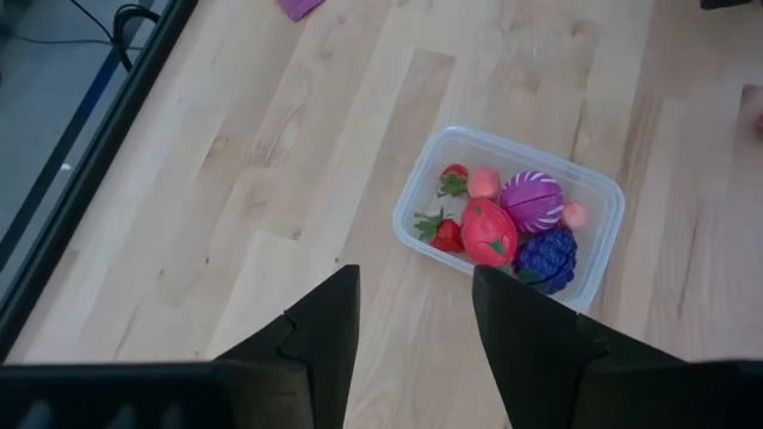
the small red strawberry at <454, 176> compared to the striped purple-pink ball at <531, 198>, nearer: striped purple-pink ball
sensor-to-larger red fruit at <489, 230> distance (inches): 13
the striped purple-pink ball at <531, 198> width across (inches): 2
